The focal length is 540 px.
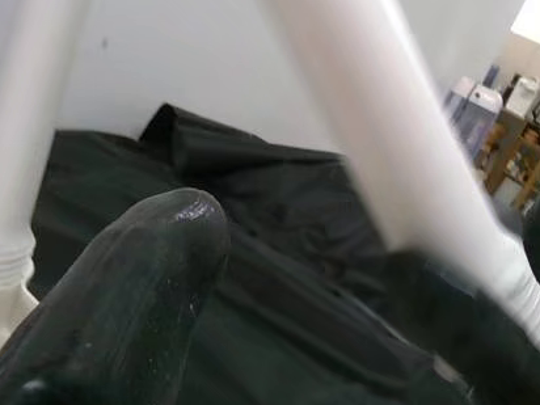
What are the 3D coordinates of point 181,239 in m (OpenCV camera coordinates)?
(-0.013, 0.005, 0.081)

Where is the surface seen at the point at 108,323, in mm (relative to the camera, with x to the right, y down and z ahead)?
(-18, 14, 64)

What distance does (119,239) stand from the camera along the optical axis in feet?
0.249

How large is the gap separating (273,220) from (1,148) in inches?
14.13

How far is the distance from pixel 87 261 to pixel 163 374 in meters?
0.018

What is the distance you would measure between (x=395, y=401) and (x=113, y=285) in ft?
1.281

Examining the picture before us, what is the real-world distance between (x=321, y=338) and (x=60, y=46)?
0.297 meters

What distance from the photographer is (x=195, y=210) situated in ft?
0.295

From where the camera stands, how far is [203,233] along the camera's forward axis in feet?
0.286

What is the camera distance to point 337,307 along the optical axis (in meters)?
0.488

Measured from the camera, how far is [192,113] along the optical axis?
2.327 feet

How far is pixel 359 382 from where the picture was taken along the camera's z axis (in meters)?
0.418

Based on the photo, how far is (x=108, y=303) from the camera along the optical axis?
66mm

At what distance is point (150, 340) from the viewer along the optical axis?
0.226ft

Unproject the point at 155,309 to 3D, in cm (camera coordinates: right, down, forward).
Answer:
(-1.5, 1.4, 7.1)

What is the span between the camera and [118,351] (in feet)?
0.209
